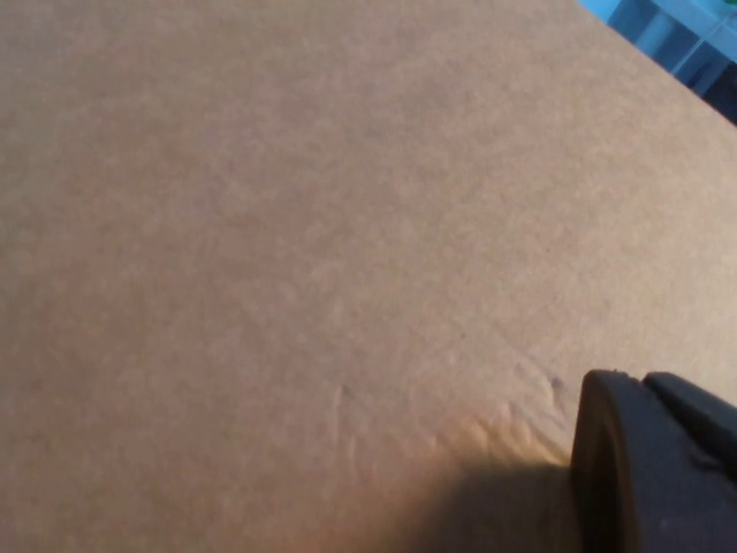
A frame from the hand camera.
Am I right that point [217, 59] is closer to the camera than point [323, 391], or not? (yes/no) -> No
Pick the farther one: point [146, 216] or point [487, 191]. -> Point [487, 191]
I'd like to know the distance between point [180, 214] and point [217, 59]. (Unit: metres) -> 0.097 meters
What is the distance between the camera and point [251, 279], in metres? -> 0.258 meters
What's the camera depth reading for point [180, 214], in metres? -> 0.265 meters
